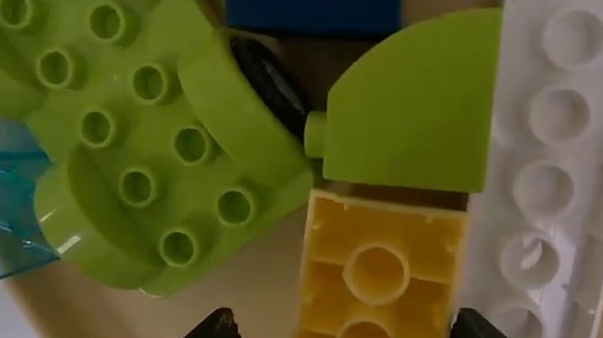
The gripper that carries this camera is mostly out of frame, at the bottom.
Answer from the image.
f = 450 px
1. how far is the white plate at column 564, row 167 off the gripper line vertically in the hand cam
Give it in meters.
0.030 m up
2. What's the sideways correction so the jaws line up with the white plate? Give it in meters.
0.048 m right
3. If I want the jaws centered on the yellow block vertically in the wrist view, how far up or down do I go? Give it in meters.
0.014 m up
